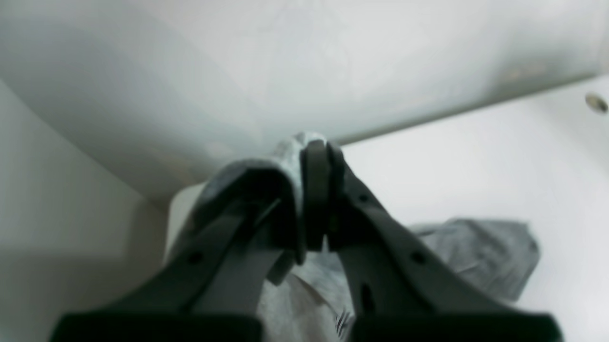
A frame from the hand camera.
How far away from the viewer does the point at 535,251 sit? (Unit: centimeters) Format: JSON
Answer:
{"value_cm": 45.8}
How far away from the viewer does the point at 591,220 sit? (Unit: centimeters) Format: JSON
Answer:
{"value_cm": 47.1}
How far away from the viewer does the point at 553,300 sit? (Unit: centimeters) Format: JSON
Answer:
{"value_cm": 41.6}
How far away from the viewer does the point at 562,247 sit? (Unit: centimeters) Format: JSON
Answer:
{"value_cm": 45.7}
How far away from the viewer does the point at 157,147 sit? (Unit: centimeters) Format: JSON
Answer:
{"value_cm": 69.4}
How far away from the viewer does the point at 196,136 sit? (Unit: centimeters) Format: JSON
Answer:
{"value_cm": 68.0}
